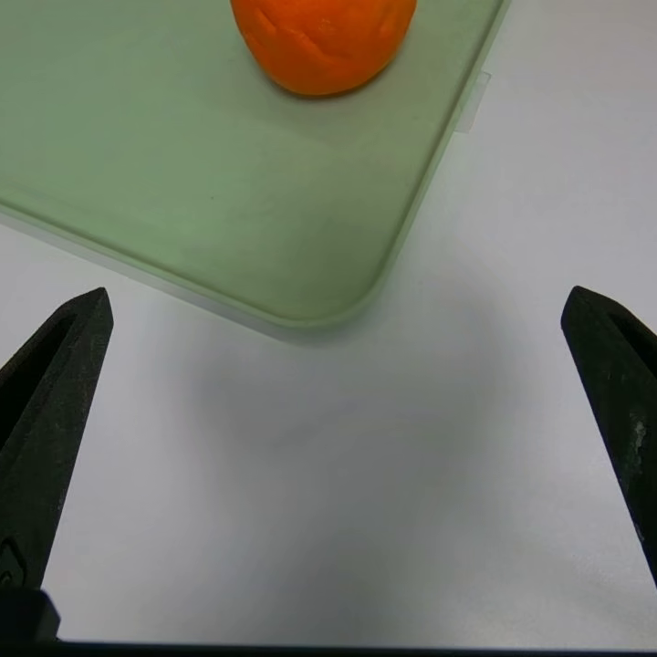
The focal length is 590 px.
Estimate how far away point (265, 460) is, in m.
0.229
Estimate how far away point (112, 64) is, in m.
0.294
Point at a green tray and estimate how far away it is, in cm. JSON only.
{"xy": [107, 155], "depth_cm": 28.0}
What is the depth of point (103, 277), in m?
0.265
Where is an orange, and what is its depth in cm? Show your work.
Pixel: (324, 42)
Edge pixels: (248, 48), (398, 48)
Apparent span = 398 − 248 = 150 px
True span ≈ 5.9 cm
Distance from the camera = focal length × true span / apparent span = 590 × 5.9 / 150 = 23.2 cm
